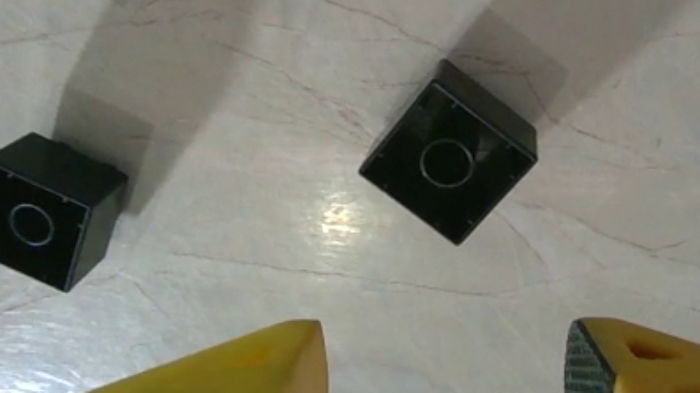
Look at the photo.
Seen from the camera, would moving rightward make the gripper's sideways miss of the black cube @ 46,207 worse?
Answer:
Yes
With sorted(objs, key=lambda o: o.x), would the black cube @ 46,207 appear after or before a detection at the image's centre column?
Answer:
Before
